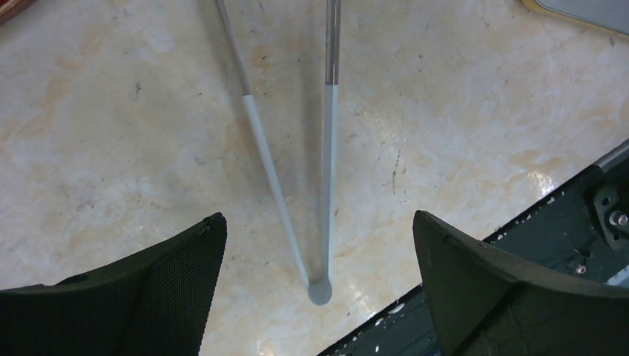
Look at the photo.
Judging by eye, pixel (279, 18) is 7 inches from the camera.
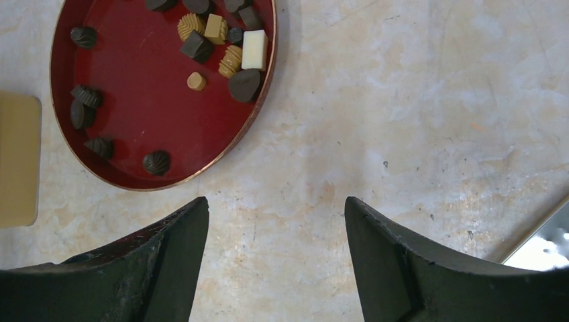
Judging by eye, pixel (496, 228) is 9 inches from the camera.
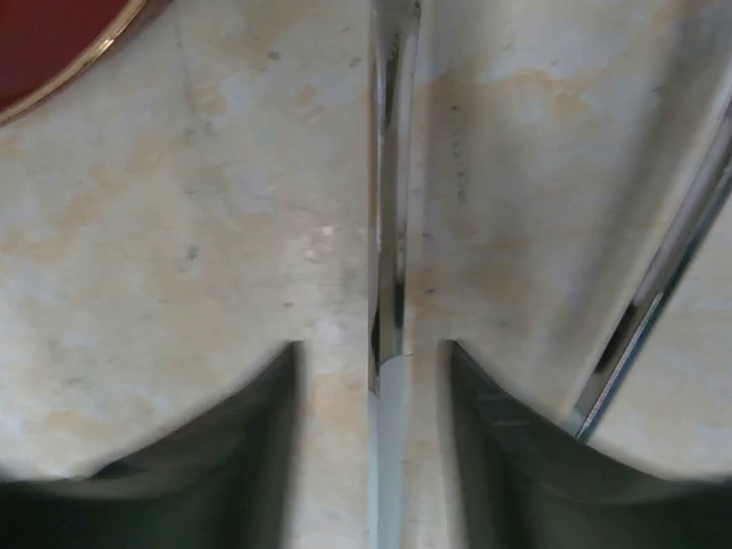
Judging by eye, pixel (521, 185) is 6 inches from the camera.
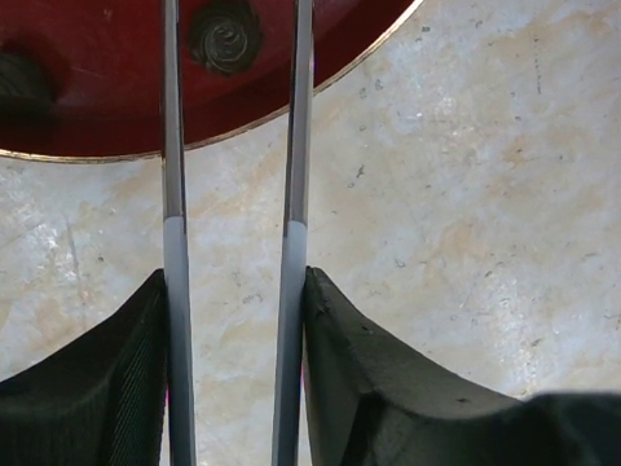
Judging by eye, pixel (337, 110) is 9 inches from the camera.
